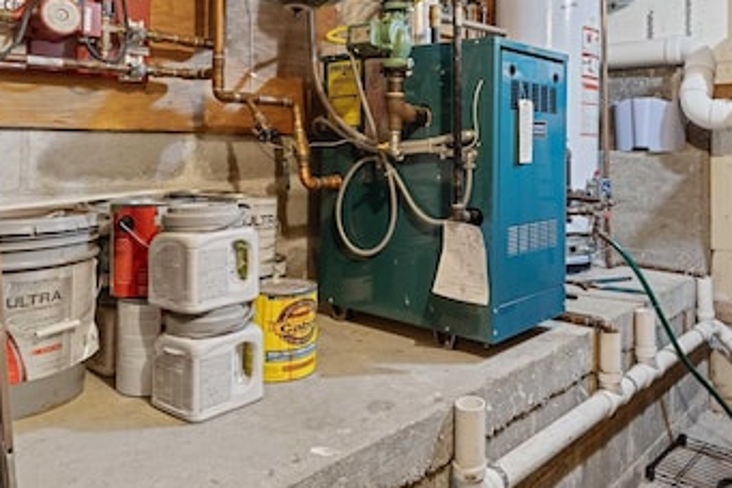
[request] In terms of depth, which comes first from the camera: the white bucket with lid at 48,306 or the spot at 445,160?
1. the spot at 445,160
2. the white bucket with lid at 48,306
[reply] 2.
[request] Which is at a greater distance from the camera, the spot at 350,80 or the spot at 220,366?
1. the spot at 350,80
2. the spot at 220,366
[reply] 1.
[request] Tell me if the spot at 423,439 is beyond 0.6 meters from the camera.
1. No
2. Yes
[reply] 2.
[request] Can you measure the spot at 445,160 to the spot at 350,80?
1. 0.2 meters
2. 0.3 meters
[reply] 2.
